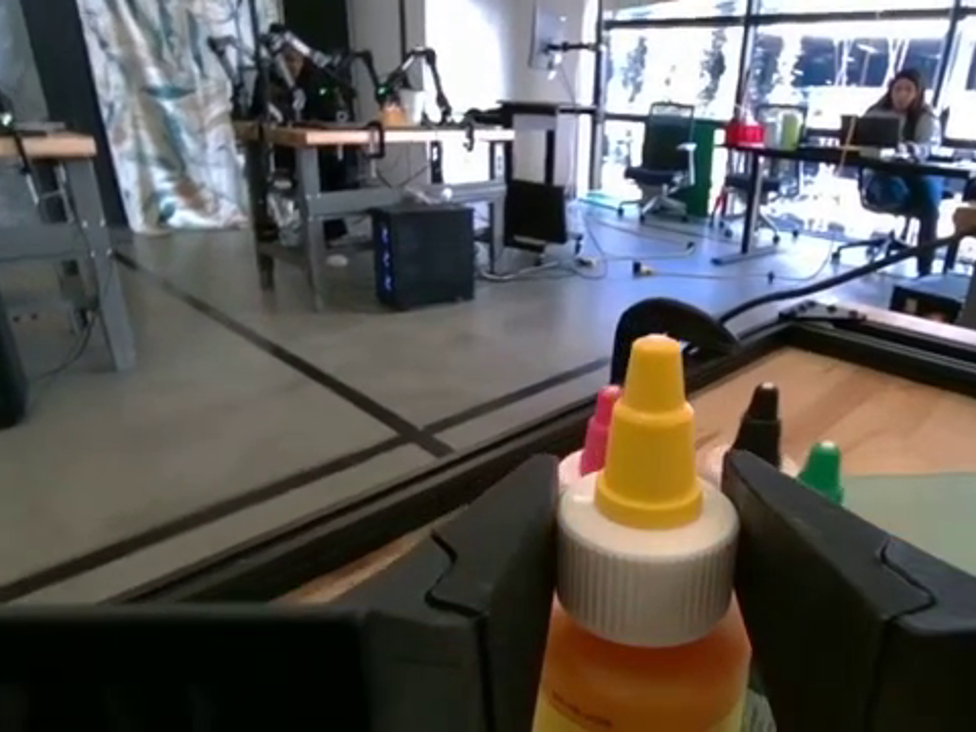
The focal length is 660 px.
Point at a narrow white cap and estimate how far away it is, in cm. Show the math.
Location: (647, 578)
Edges: (560, 556), (732, 569)
Size in pixels = √((732 − 560)² + (569 − 556)²) = 172 px
Real size ≈ 2.4 cm
Distance = focal length × real size ÷ size in pixels = 660 × 2.4 ÷ 172 = 9.2 cm
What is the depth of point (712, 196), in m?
4.887
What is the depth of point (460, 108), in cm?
394.9
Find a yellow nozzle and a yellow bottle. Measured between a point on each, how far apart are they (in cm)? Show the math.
Yellow nozzle: at (647, 486), depth ≈ 8.9 cm
Yellow bottle: at (647, 647), depth ≈ 8.7 cm
Gap in the image plane ≈ 2.1 cm
Depth gap = 8.9 − 8.7 = 0.2 cm
Total distance = √(gap in the image plane² + depth gap²) = √(2.1² + 0.2²) = 2.1 cm
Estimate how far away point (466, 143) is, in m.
3.419
